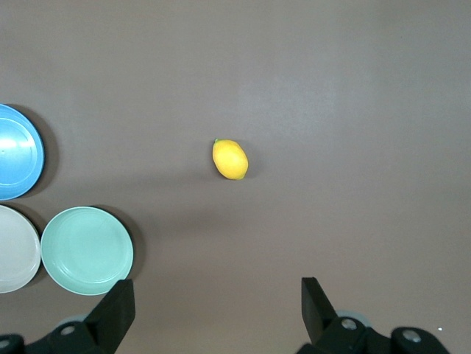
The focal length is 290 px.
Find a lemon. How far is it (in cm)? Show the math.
Position in the image: (229, 158)
Edges: (230, 140), (230, 178)
Size in the image = 178 - 140 = 38 px
Actual size ≈ 7.4 cm
Depth = focal length * actual size / size in the image = 290 * 7.4 / 38 = 56.5 cm
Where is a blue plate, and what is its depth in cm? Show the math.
Position in the image: (22, 150)
Edges: (22, 114), (22, 195)
Size in the image = 195 - 114 = 81 px
Actual size ≈ 16.5 cm
Depth = focal length * actual size / size in the image = 290 * 16.5 / 81 = 59.1 cm
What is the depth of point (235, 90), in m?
0.570
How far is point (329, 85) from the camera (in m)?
0.564
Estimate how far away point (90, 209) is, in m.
0.596
